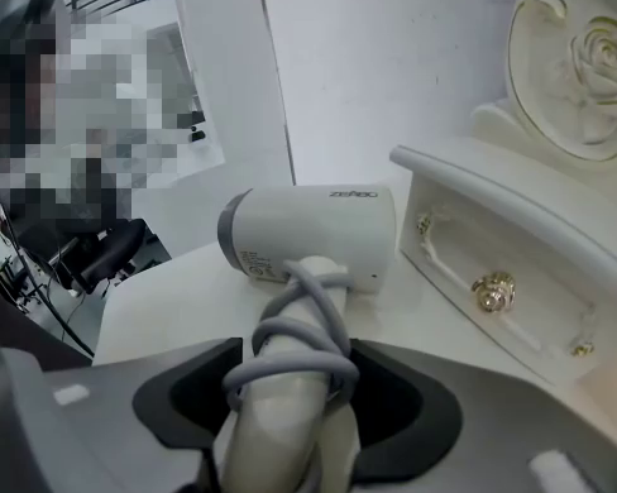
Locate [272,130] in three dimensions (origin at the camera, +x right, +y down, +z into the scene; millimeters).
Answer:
(-123, -411, 603)

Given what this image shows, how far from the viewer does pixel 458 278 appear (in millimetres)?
107

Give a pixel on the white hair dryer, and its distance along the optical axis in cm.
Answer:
[311, 237], 11.1 cm

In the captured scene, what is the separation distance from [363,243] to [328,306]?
4.1 centimetres

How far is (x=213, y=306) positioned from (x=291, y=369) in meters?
0.103

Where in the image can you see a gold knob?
(493, 292)

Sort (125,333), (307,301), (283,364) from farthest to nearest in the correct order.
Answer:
(125,333), (307,301), (283,364)

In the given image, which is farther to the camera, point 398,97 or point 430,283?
point 398,97

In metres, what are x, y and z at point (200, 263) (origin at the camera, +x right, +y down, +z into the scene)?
(-0.115, 0.019, 0.184)

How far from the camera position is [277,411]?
6.1 cm

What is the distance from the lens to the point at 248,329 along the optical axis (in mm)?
124

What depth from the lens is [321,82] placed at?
358 millimetres

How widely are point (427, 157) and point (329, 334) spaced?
11.1 cm

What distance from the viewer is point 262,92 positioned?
1.675ft

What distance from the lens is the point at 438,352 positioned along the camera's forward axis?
0.097m

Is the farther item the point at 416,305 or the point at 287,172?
the point at 287,172

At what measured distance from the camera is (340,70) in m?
0.292

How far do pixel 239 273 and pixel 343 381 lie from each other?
0.124 meters

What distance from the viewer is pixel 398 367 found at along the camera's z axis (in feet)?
0.219

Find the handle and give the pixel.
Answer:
(291,339)
